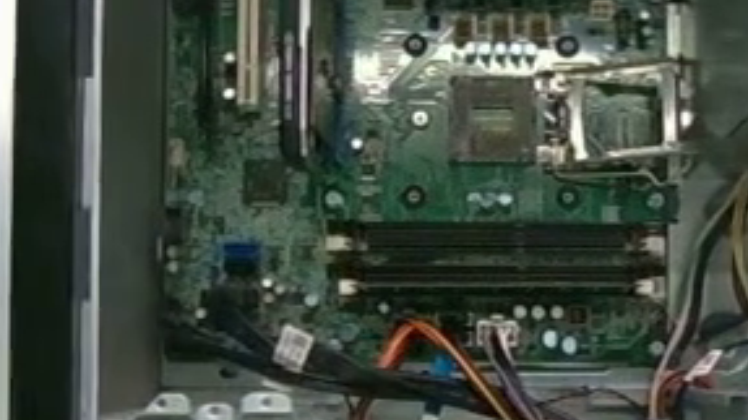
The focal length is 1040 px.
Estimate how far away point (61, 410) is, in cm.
33.9
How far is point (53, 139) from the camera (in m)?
0.342
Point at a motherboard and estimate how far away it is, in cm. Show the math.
Location: (418, 84)
Endpoints: (171, 103), (671, 132)
Size in the image = √((671 − 171)² + (132 − 103)²) = 501 px
Physical size ≈ 24.3 cm
Depth = focal length × physical size ÷ size in the image = 1040 × 24.3 ÷ 501 = 50.4 cm
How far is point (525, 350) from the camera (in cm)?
50.0
